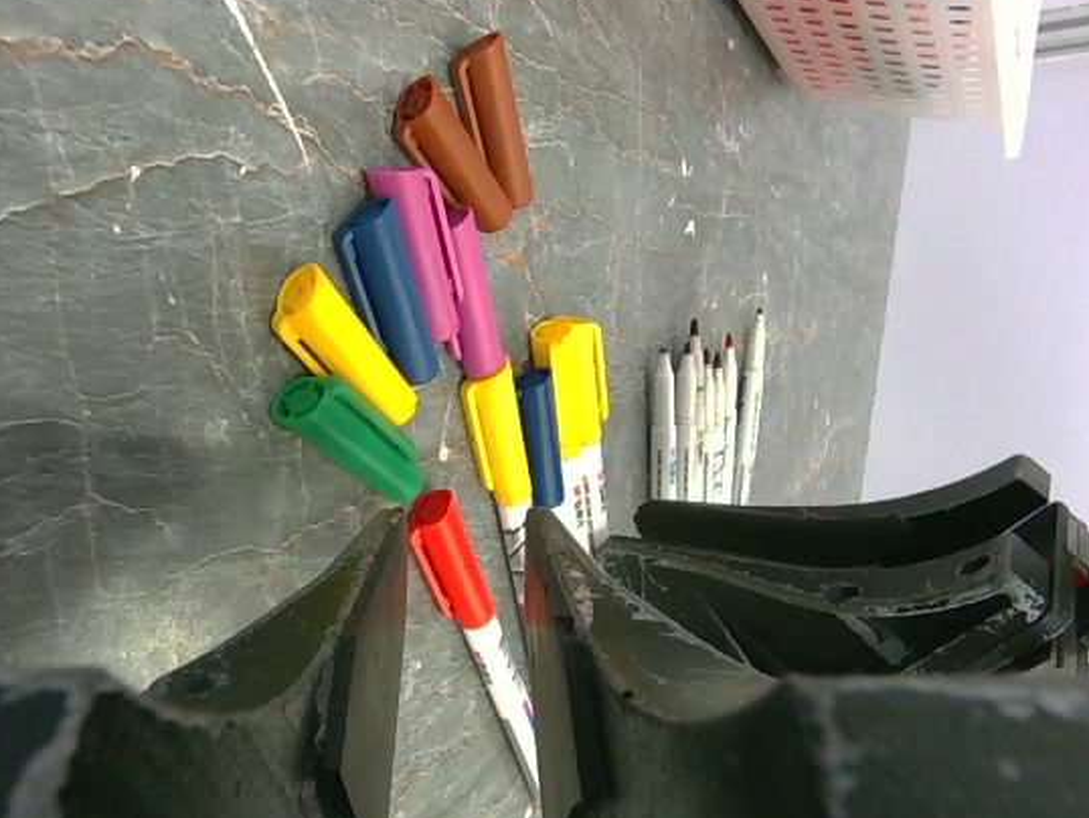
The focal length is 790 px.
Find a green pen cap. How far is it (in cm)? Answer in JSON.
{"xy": [322, 410], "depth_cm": 15.5}
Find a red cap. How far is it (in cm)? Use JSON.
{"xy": [438, 535], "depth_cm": 19.2}
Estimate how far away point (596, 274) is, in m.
0.26
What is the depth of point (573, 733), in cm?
7.5
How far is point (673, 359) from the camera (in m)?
0.33
